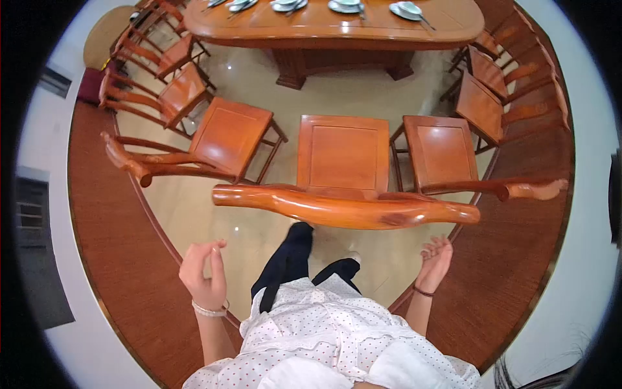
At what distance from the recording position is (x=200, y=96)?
1000 mm

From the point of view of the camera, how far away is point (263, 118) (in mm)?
925

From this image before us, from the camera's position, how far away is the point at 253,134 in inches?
35.61

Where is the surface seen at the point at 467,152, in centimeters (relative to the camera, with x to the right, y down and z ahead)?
(82.0, -26.4, 87.3)

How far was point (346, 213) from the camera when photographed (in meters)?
0.307

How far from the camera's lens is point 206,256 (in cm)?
20.7

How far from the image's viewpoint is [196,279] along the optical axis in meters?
0.192

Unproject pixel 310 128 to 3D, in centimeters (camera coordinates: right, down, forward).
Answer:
(-5.2, -33.6, 90.9)

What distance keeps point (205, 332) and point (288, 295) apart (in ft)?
0.695

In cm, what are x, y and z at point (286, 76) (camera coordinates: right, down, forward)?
(-25.6, -89.2, 123.9)

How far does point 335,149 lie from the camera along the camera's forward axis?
35.26 inches

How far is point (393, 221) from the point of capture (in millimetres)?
302

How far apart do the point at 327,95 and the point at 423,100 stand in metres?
0.812

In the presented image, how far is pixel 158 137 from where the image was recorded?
1.436 metres

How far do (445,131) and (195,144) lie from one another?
137.0 centimetres

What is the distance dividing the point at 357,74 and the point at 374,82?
143 mm
